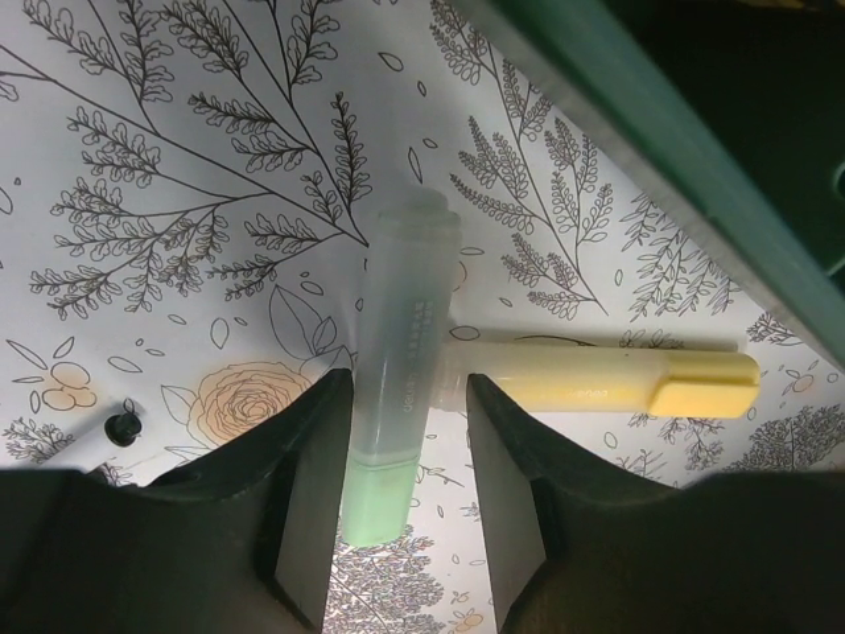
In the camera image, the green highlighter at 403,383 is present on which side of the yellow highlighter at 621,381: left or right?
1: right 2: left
2
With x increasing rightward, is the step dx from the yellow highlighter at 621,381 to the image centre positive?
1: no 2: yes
1
